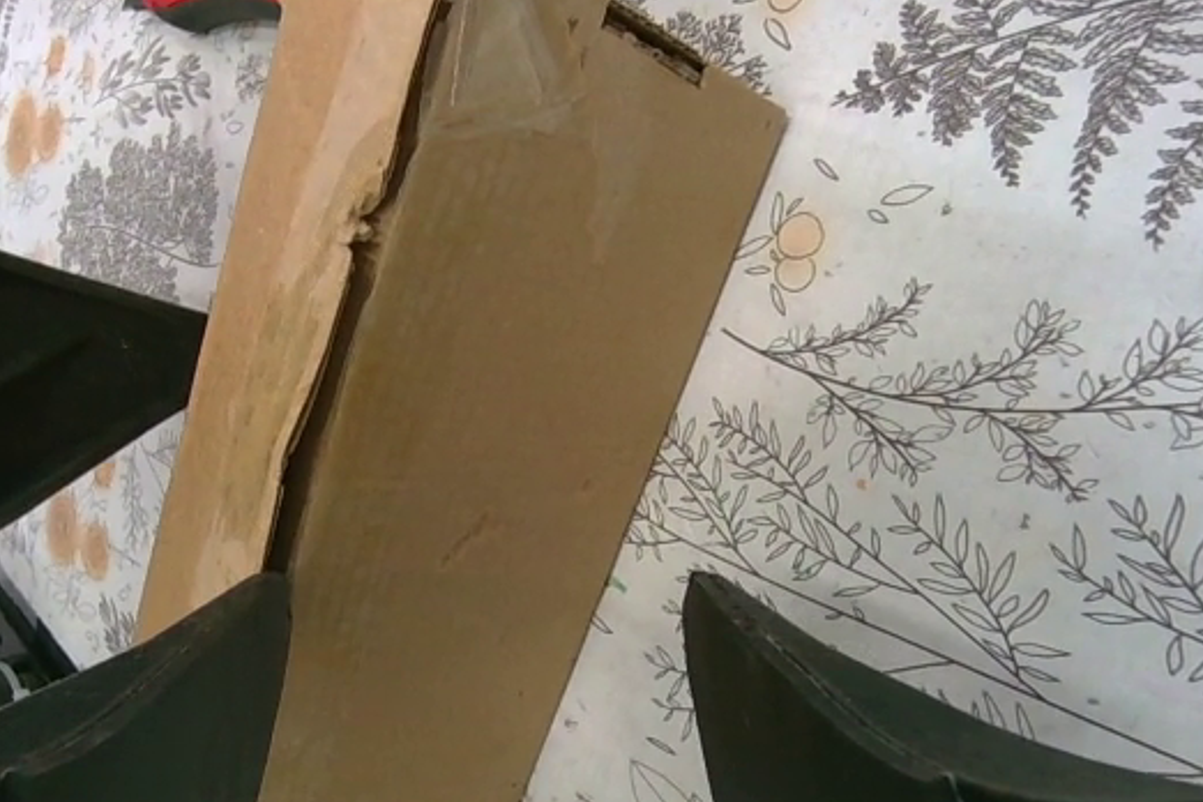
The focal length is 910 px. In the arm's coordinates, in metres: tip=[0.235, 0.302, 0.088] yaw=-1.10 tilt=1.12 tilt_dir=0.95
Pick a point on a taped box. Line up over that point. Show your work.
Taped box: pixel (501, 180)
Where the gripper would land: (714, 576)
Offset right in the picture ≈ 0.009 m, ignoring height (the point only appears left of the landing spot because of the viewpoint)
Offset up in the picture ≈ 0.065 m
Picture right, in the arm's axes = (cos(yaw), sin(yaw)) = (cos(-1.10), sin(-1.10)) = (0.454, -0.891)
Picture up, in the arm's axes = (-sin(yaw), cos(yaw)) = (0.891, 0.454)
Move = offset right * picture right + offset up * picture up = 0.009 * (0.454, -0.891) + 0.065 * (0.891, 0.454) = (0.062, 0.021) m
New position = tip + move = (0.235, 0.302) + (0.062, 0.021) = (0.297, 0.323) m
Length of the move = sqrt(0.062^2 + 0.021^2) = 0.065 m
Already lined up (within 0.02 m)? 0.065 >= 0.02, so no
